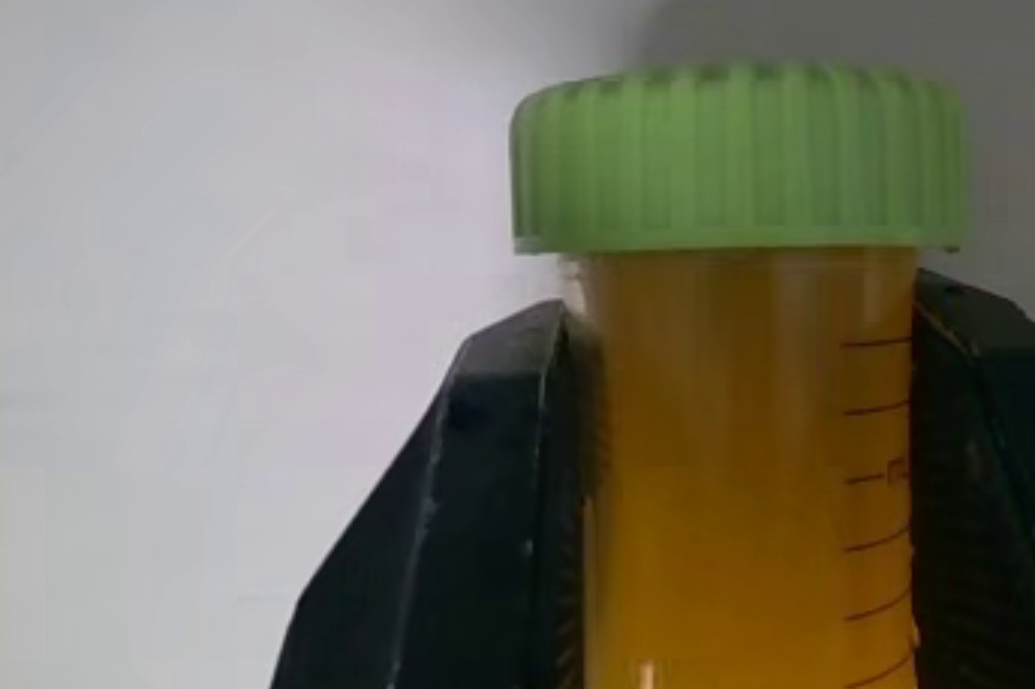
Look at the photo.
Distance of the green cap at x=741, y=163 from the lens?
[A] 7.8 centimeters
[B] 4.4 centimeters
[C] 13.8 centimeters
A

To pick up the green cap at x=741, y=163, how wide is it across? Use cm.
1.2 centimeters

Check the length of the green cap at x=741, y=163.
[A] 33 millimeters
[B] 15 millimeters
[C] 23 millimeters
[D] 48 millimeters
A

